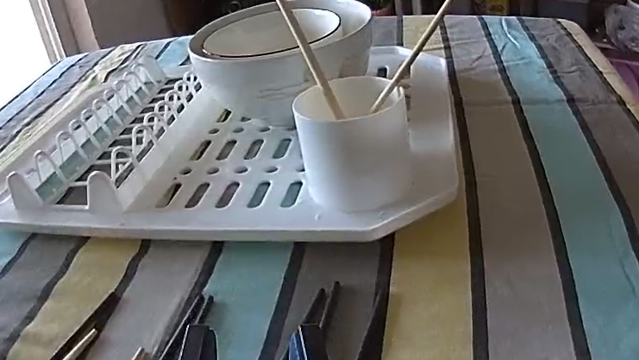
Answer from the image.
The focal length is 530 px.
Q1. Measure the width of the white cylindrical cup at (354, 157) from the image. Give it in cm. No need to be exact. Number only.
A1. 6

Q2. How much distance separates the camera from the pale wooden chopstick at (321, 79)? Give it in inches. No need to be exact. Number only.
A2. 13

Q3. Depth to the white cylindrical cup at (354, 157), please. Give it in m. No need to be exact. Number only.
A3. 0.29

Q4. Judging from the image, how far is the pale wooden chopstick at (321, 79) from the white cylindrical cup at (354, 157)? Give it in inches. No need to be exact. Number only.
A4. 3

